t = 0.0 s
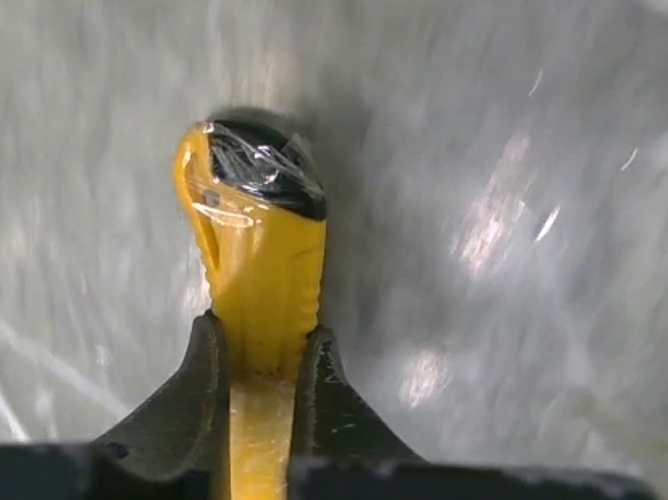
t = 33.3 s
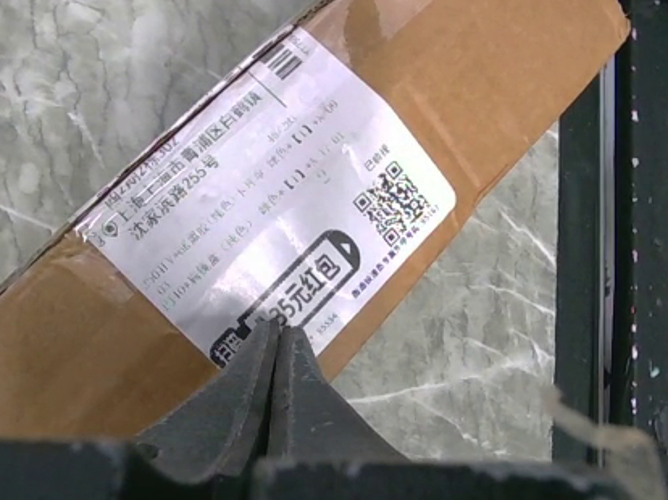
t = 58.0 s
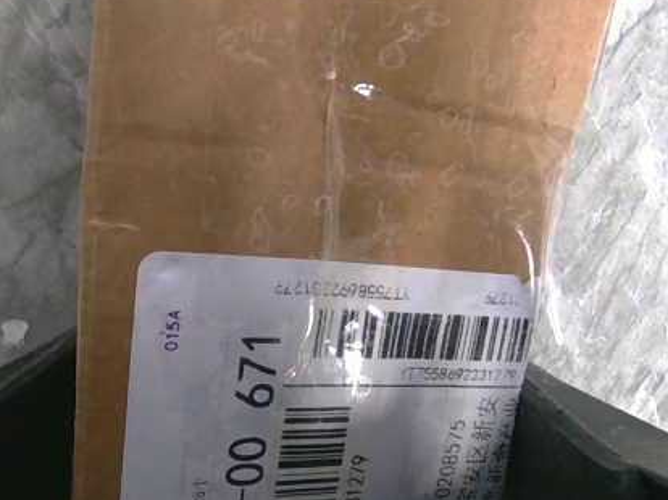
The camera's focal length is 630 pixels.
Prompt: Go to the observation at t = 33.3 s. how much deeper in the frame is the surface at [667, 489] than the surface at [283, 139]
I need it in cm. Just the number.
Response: 11.7

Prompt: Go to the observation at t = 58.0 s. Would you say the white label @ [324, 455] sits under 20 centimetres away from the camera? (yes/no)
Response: Yes.

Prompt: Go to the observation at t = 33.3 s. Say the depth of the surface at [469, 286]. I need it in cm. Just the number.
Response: 25.3

